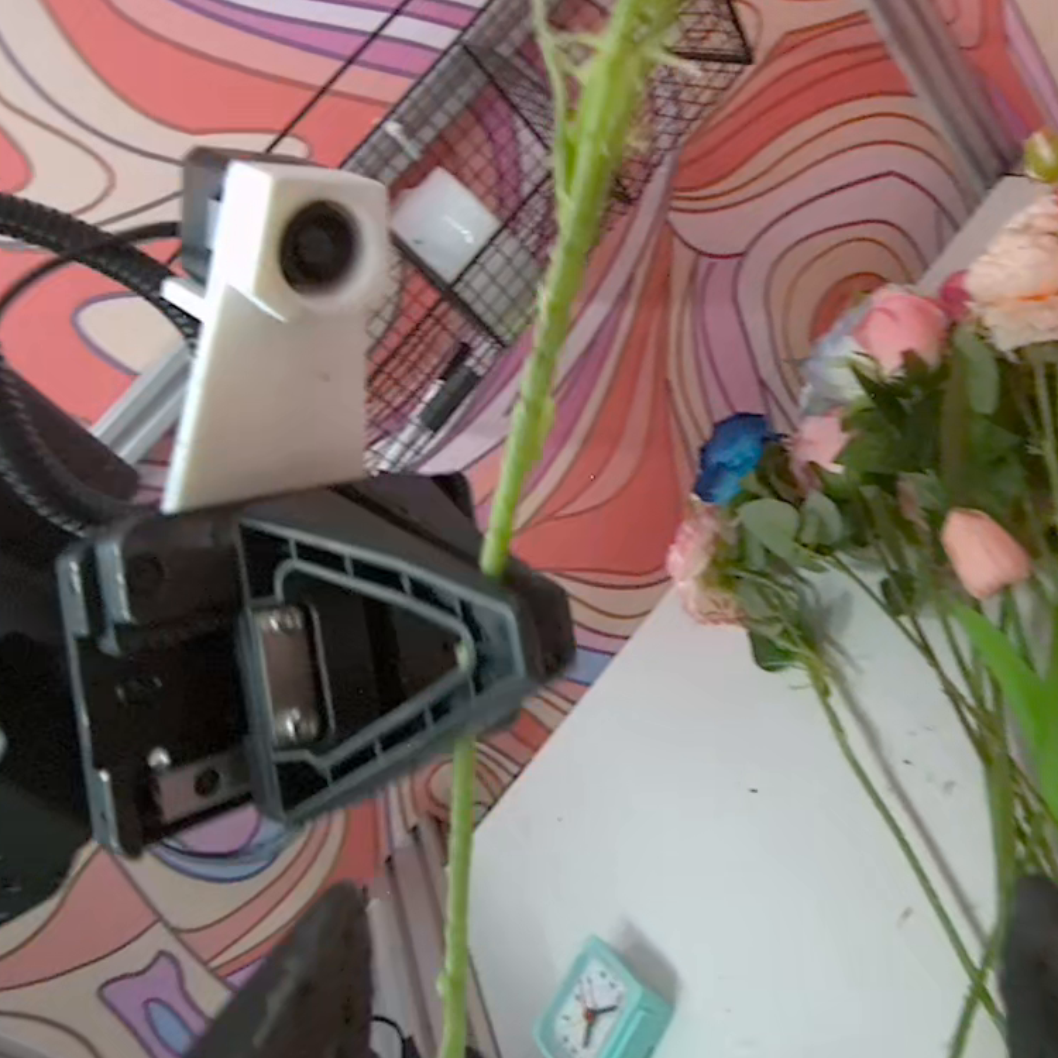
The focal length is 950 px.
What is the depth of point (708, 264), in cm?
79.2
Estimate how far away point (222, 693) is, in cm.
22.1
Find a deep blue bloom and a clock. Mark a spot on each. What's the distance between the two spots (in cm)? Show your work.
Deep blue bloom: at (738, 442), depth: about 65.2 cm
Clock: at (605, 1017), depth: about 52.0 cm
Difference in the image plane: about 30.0 cm
Depth difference = 65.2 - 52.0 = 13.2 cm
Distance = sqrt(difference in the image plane^2 + depth difference^2) = sqrt(30.0^2 + 13.2^2) = 32.8 cm
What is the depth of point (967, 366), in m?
0.539
